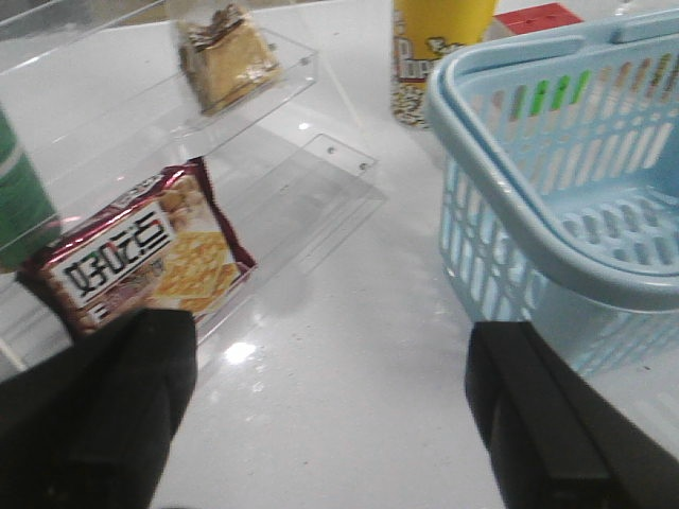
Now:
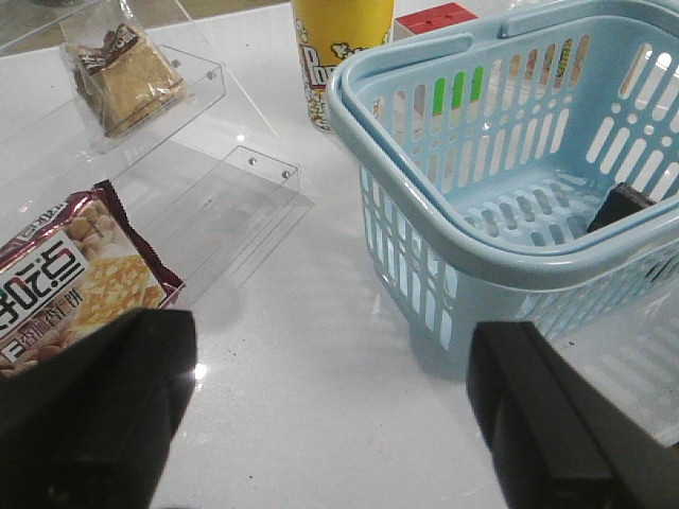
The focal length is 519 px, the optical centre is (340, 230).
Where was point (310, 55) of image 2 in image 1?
[403, 48]
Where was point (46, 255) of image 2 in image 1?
[138, 223]
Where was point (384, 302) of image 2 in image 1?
[450, 304]
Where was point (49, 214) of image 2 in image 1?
[144, 185]
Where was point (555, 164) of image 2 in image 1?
[647, 180]
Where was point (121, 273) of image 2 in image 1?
[202, 247]
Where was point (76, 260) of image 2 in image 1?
[165, 231]
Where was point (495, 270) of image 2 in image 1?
[592, 286]
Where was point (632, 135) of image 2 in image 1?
out of view
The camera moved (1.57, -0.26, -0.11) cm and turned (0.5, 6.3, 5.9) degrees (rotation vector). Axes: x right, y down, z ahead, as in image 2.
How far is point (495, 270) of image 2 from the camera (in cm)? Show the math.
In image 1: (592, 286)
Lens distortion: small
With the camera's turn undone = (592, 286) rotated by (-0.5, -6.3, -5.9) degrees = (529, 266)
Shift in x = 529 - 495 = 34 px
Pixels from centre = 529 - 340 = 189 px
Depth = (focal length · move right - pixels from centre · move ahead) / shift = (519 · 1.57 - 189 · (-0.11)) / 34 = (814.83 - (-20.79)) / 34 = 835.62 / 34 = 24.6 cm
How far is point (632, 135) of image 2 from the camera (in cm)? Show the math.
In image 1: out of view, so can't triangulate
Depth by eye ≈ 48.6 cm
